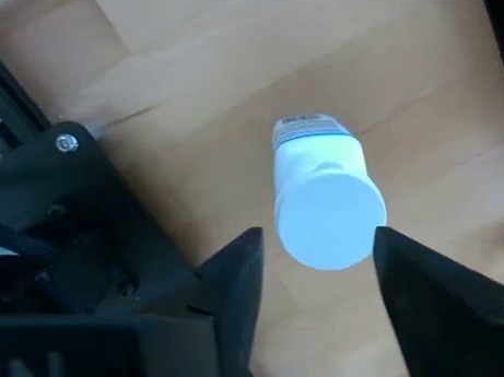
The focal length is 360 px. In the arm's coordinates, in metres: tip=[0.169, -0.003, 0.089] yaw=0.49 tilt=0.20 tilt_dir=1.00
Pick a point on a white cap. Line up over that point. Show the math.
White cap: pixel (329, 209)
Where the gripper would land: (304, 227)
Error right in the image ≈ 0.008 m
Error up in the image ≈ 0.007 m
Image right, in the arm's axes = (cos(yaw), sin(yaw)) = (cos(0.49), sin(0.49)) = (0.882, 0.471)
Image up, in the arm's axes = (-sin(yaw), cos(yaw)) = (-0.471, 0.882)
Move = error right * image right + error up * image up = 0.008 * (0.882, 0.471) + 0.007 * (-0.471, 0.882) = (0.004, 0.010) m
New position = tip + move = (0.169, -0.003) + (0.004, 0.010) = (0.173, 0.007) m
Length of the move = sqrt(0.004^2 + 0.010^2) = 0.011 m
Lined up already (within 0.02 m)? 0.011 < 0.02, so yes
